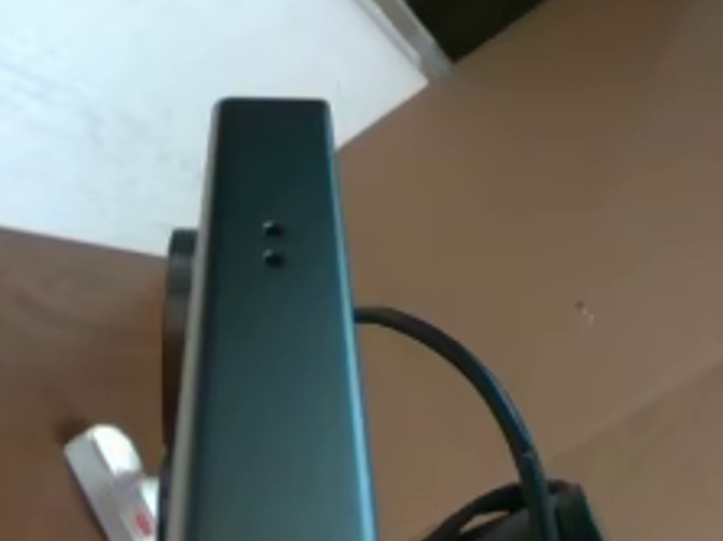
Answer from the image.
In this image, the depth of point x=56, y=40 is roughly 70.5 centimetres.
In this image, the depth of point x=111, y=370 is roughly 94.1 centimetres.
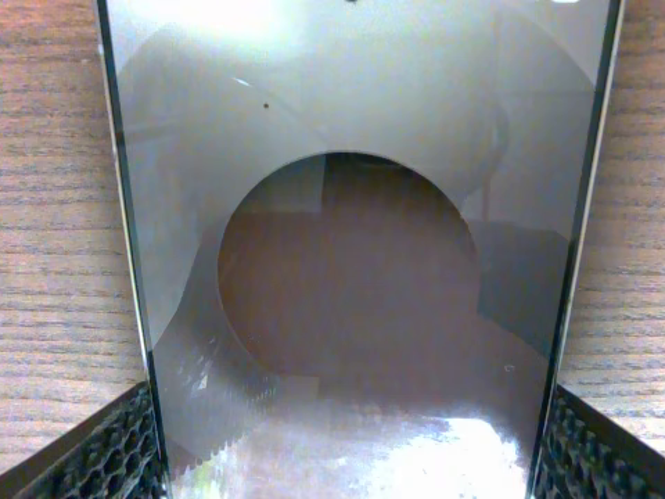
In this image, the depth of point x=219, y=114 is roughly 7.8 centimetres.
In this image, the depth of point x=395, y=257 is roughly 8.4 centimetres.
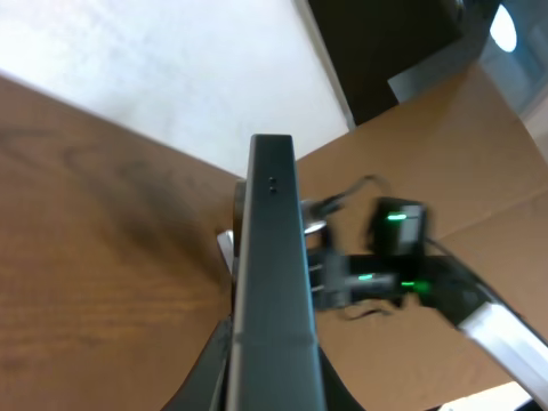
In this image, the depth of point x=393, y=142 is roughly 112.4 centimetres.
In this image, the depth of point x=542, y=55 is roughly 300.2 centimetres.
